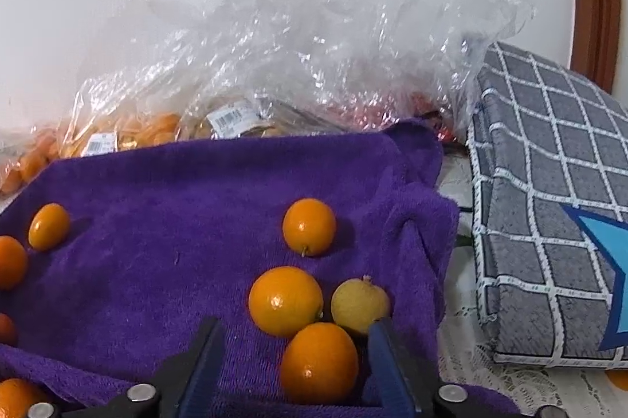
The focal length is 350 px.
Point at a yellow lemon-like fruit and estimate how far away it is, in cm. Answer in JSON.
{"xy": [360, 304], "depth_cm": 15.1}
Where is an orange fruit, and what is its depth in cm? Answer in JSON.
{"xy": [319, 363], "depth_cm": 12.9}
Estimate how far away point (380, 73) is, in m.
0.269
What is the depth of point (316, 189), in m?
0.252
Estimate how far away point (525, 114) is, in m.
0.231
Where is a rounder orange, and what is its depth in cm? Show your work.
Pixel: (286, 300)
Opposite edges: (252, 320), (315, 280)
Span in the image = √((315 - 252)² + (320 - 280)²) = 75 px
Physical span ≈ 3.5 cm
Distance = focal length × physical span / span in the image = 350 × 3.5 / 75 = 16.3 cm
